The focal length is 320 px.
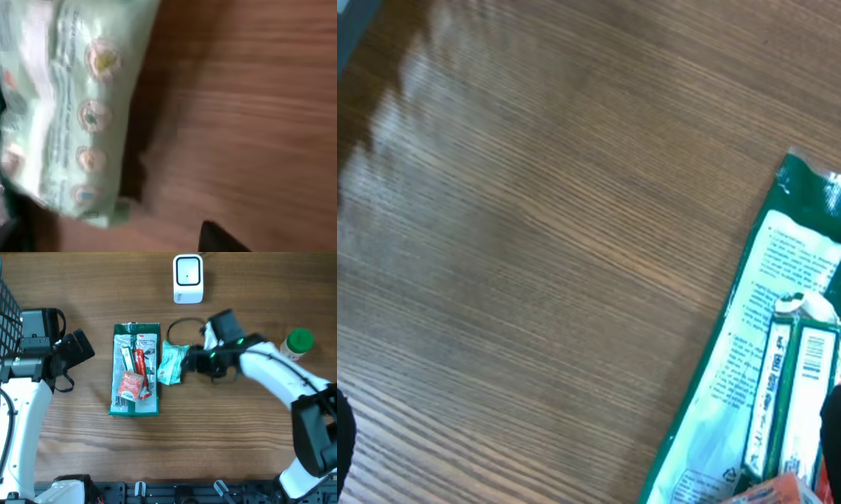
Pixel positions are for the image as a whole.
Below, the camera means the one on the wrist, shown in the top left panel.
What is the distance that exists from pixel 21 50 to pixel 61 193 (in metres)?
0.058

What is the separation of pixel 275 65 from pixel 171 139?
0.049 metres

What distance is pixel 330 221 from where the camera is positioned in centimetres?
12.0

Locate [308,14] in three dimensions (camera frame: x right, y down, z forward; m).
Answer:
(0.041, -0.033, 0.103)

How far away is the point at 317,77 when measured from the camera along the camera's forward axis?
10.7cm

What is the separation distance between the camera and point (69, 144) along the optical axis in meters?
0.111

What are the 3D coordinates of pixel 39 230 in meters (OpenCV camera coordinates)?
(-0.083, 0.068, 0.197)

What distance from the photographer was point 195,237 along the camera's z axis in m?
0.147

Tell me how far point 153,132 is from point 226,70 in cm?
4.0

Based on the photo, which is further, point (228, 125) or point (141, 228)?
point (141, 228)

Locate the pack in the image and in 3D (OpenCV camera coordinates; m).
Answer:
(74, 89), at (-0.030, -0.012, 0.101)

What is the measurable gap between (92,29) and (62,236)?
142 millimetres

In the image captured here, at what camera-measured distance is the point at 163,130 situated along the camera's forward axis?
0.445ft

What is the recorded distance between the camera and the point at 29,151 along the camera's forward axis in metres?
0.129

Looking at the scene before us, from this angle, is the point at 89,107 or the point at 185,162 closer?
the point at 89,107

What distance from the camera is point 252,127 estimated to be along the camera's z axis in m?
0.121

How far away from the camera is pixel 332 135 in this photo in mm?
111

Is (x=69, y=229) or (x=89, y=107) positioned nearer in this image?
(x=89, y=107)
